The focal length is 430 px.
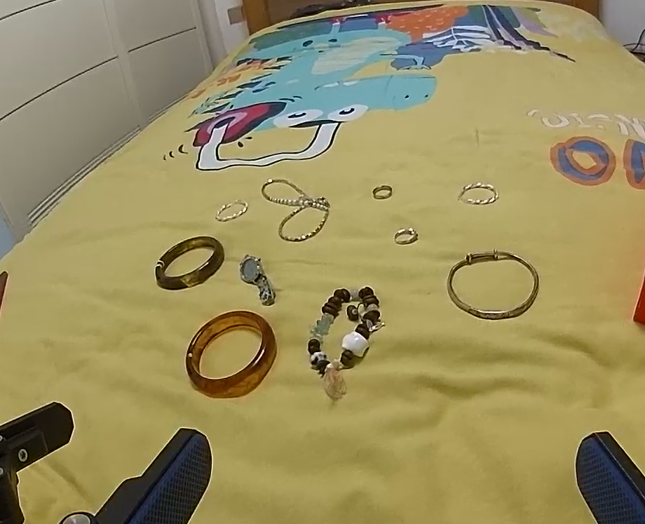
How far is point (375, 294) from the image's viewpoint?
1.062 ft

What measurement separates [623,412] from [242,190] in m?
0.464

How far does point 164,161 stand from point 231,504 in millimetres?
650

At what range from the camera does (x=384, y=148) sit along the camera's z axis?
52.5 centimetres

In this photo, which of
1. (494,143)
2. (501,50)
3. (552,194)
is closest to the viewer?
(552,194)

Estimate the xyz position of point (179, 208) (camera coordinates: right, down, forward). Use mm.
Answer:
(-188, -71, 541)

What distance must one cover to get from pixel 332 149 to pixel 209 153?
237mm

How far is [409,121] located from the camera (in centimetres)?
58.7

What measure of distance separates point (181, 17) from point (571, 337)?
206.6 centimetres

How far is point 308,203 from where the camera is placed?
0.455m

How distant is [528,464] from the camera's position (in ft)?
0.613

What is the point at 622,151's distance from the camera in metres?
0.415

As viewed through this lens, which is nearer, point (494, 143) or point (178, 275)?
point (178, 275)

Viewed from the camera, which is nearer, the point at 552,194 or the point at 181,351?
the point at 181,351

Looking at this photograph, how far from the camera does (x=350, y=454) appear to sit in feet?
0.734

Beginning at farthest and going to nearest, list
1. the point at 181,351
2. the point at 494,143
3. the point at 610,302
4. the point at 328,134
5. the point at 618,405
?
the point at 328,134 > the point at 494,143 > the point at 181,351 > the point at 610,302 > the point at 618,405

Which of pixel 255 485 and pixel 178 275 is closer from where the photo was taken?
pixel 255 485

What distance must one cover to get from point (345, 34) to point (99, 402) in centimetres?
138.2

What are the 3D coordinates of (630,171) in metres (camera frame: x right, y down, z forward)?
(0.334, -0.112, 0.384)

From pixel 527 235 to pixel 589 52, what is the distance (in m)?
0.974

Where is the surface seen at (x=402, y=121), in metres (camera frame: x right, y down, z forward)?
(0.108, -0.203, 0.592)

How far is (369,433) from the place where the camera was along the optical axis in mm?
231

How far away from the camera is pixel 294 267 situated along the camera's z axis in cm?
37.7
